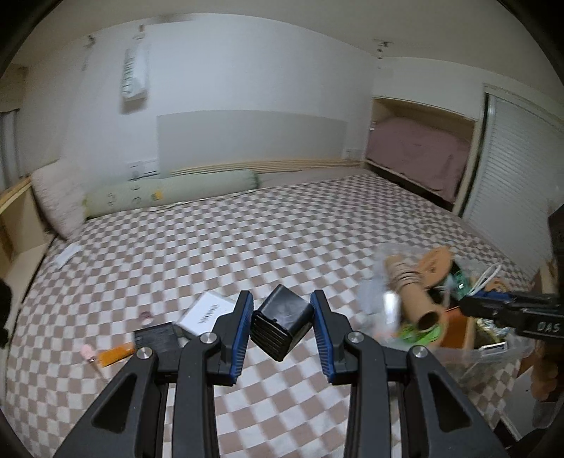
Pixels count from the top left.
depth to the spot at (225, 167) = 108.1 centimetres
depth to the spot at (367, 255) = 69.0 centimetres
depth to the spot at (175, 138) = 88.0 centimetres
depth to the spot at (398, 259) = 38.8 centimetres
depth to the spot at (303, 145) = 123.6 centimetres
depth to the spot at (151, 189) = 85.2 centimetres
